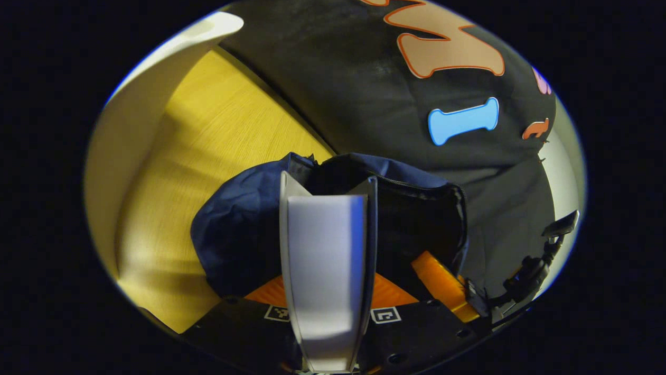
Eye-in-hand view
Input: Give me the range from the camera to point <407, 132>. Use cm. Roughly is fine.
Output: roughly 36 centimeters
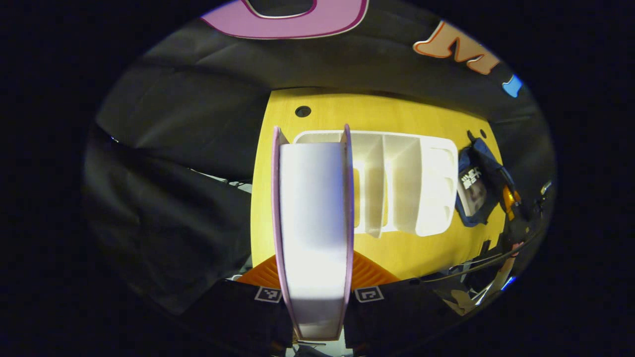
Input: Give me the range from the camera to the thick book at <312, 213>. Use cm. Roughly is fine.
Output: roughly 8 centimeters
